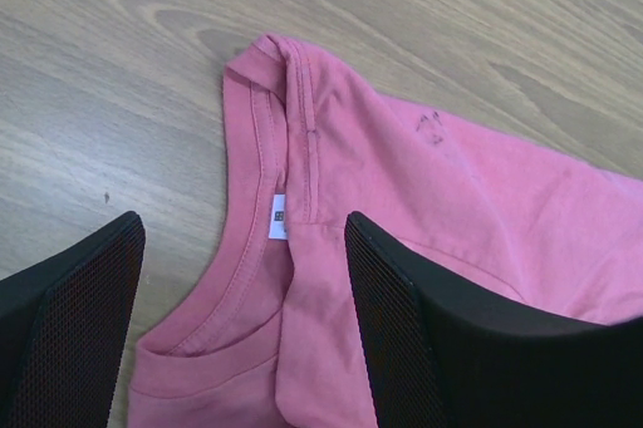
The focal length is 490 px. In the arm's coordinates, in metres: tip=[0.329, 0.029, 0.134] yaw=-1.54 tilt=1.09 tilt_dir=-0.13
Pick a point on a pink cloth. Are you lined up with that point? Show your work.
Pink cloth: at (251, 370)
Going straight down, the gripper lands at: (184, 231)
Gap right in the image ≈ 0.038 m
Gap up in the image ≈ -0.074 m
Image right, in the arm's axes = (cos(yaw), sin(yaw)) = (cos(-1.54), sin(-1.54)) = (0.031, -1.000)
Image up, in the arm's axes = (-sin(yaw), cos(yaw)) = (1.000, 0.031)
Move = gap right × image right + gap up × image up = 0.038 × (0.031, -1.000) + (-0.074) × (1.000, 0.031) = (-0.073, -0.040) m
Target = tip + move = (0.329, 0.029) + (-0.073, -0.040) = (0.256, -0.011) m
Distance to move = √((-0.073)² + (-0.040)²) = 0.083 m
Lined up (within 0.02 m)? 0.083 ≥ 0.02, so no
